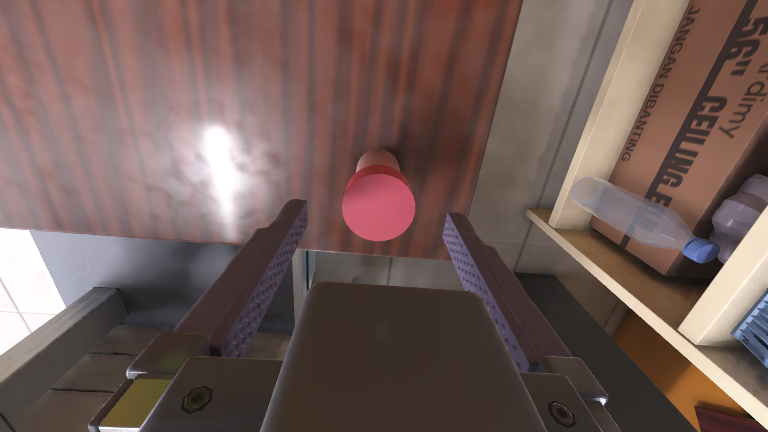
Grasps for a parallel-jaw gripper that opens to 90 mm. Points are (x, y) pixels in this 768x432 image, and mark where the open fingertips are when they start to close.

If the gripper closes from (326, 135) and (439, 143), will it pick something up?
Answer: No

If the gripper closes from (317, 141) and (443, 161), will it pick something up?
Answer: No

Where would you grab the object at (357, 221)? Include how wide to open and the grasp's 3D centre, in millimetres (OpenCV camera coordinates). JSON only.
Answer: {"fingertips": [[332, 192], [423, 191]], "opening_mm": 68, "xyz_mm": [-4, -18, 213]}

